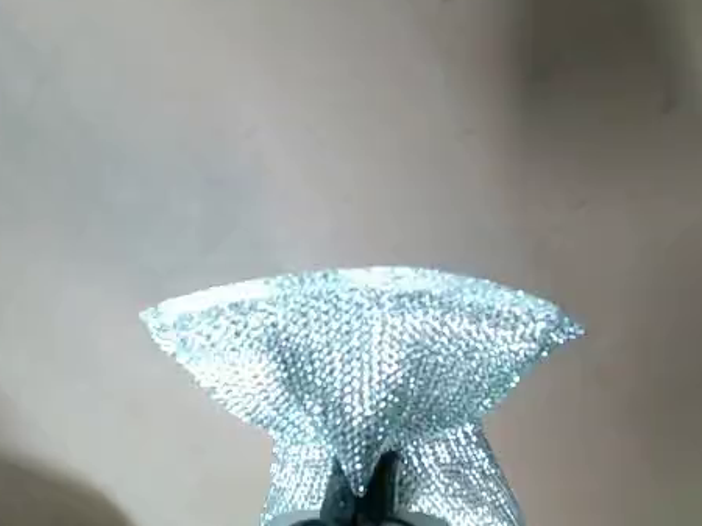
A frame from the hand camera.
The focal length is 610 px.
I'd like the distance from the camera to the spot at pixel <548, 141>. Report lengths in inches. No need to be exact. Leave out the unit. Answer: 10
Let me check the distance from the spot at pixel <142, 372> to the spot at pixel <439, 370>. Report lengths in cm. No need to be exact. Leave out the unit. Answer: 27
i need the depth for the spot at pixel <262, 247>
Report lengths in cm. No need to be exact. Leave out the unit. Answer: 30
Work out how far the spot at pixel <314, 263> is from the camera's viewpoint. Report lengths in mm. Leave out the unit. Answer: 302
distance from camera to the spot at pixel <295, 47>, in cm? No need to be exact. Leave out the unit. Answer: 26
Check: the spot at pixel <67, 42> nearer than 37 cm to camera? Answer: yes
